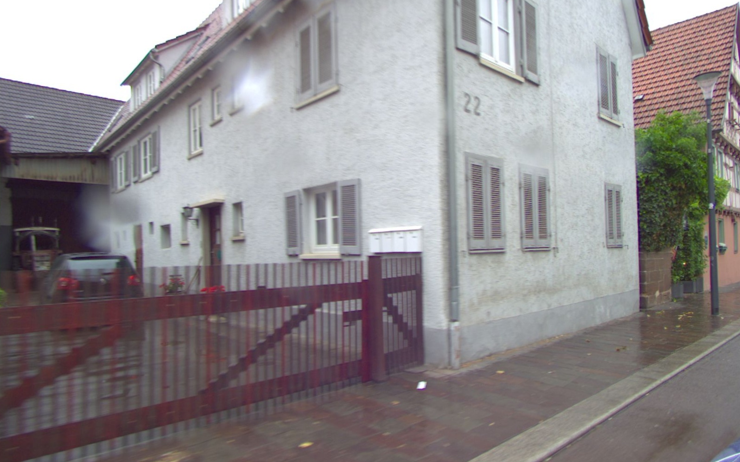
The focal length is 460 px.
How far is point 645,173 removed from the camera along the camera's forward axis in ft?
35.6

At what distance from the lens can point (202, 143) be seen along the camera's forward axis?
439 inches

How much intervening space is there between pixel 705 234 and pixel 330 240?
1423 centimetres

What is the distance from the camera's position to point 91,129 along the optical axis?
23476 millimetres

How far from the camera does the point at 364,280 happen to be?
198 inches

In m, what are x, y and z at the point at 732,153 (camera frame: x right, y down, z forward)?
(14.33, -2.96, 19.11)

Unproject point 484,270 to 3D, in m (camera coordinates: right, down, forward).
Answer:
(1.51, 0.50, 6.19)

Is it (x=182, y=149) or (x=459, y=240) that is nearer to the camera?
(x=459, y=240)

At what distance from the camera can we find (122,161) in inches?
665

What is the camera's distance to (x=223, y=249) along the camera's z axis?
10.2m

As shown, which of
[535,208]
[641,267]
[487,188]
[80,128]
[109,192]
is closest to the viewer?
[487,188]

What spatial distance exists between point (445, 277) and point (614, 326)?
16.6ft

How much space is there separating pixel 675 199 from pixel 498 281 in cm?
727

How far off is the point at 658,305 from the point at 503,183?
7240 mm

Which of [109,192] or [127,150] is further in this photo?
[109,192]

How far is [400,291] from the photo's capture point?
214 inches

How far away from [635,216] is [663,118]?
9.74 feet

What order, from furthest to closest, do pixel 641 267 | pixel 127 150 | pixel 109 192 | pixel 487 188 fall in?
pixel 109 192, pixel 127 150, pixel 641 267, pixel 487 188

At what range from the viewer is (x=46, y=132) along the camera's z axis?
2166 cm

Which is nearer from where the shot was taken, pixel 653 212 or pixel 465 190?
pixel 465 190

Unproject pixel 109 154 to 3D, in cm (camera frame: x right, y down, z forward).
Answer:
(-1050, -296, 1814)

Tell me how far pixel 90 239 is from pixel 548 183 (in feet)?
66.7

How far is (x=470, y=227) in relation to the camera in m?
6.03
